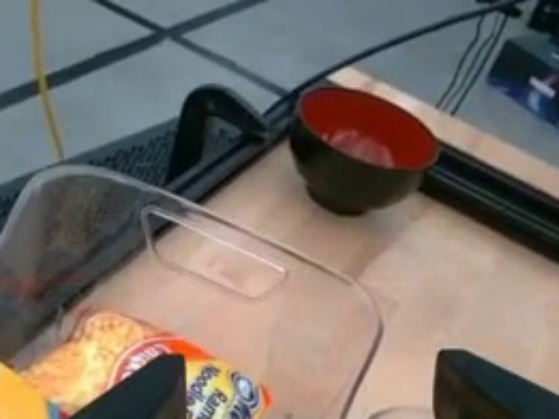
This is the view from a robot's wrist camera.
From the lens, point 82,174 is about 31.3cm away.
The camera depth at point 255,24 is 303.6cm.
Of point 238,343 and point 258,199, the lower depth value goes to point 238,343.
In camera coordinates, point 506,360 has a depth of 46.8cm.
From the lens, point 354,33 is about 327.7cm away.
By my estimate, point 521,54 is 322.3cm from the camera.
